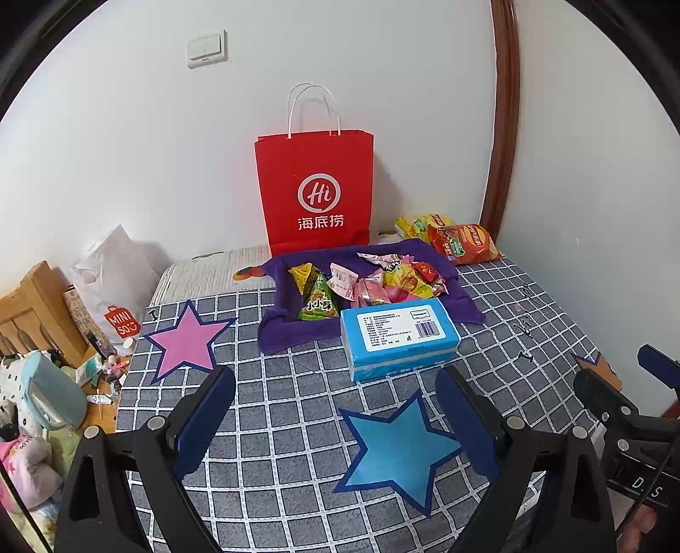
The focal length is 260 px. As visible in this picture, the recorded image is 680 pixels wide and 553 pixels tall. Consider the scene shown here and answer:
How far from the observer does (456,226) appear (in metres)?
0.56

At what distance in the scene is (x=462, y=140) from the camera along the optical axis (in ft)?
1.91

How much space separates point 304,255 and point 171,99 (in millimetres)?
478

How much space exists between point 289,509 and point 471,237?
2.073ft

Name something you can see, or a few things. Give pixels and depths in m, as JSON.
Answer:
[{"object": "purple cloth", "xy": [280, 332], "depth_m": 0.378}, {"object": "blue box", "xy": [399, 336], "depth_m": 0.334}, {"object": "white bag", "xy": [115, 281], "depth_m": 0.429}, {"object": "red paper bag", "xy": [315, 192], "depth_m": 0.480}]

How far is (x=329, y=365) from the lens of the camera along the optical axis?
367mm

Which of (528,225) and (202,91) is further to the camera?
(528,225)

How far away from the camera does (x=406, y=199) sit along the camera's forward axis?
670 mm

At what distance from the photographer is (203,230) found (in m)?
0.58

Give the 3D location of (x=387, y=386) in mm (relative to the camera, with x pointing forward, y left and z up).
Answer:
(335, -71, -123)

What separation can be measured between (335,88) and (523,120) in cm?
55.3

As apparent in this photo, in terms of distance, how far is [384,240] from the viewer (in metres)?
0.65

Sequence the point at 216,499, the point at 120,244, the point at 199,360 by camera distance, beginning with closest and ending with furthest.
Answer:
the point at 216,499 < the point at 199,360 < the point at 120,244

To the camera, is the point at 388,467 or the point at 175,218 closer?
the point at 388,467

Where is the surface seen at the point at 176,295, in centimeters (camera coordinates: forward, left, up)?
(48.6, 34.0, -0.1)

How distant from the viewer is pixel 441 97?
0.49m

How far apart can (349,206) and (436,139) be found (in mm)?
342

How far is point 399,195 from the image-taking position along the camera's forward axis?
0.66 m
